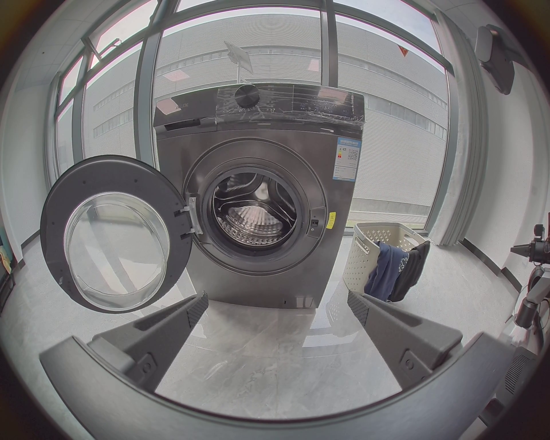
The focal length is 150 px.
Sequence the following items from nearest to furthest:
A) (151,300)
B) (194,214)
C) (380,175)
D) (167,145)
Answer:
(151,300), (167,145), (194,214), (380,175)

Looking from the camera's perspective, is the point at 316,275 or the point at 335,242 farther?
the point at 316,275

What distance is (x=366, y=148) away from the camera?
1022mm

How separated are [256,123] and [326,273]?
1.736 ft

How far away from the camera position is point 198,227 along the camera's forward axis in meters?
0.466

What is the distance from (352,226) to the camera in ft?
4.347

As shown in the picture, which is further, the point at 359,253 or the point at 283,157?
the point at 359,253

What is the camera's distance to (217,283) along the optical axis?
22.70 inches

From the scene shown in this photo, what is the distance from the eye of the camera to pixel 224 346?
18.14 inches

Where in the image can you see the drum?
(252, 214)

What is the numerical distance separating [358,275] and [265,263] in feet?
1.569

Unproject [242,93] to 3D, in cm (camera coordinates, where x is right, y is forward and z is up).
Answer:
(-7.5, 28.0, 29.6)

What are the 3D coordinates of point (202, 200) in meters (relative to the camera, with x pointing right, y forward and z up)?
(-0.220, 0.423, 0.059)

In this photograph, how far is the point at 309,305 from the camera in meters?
0.617

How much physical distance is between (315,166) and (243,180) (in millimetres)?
226

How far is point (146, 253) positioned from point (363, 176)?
142.9cm

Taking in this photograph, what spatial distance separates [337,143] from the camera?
33.0cm

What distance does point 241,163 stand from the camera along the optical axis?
373mm
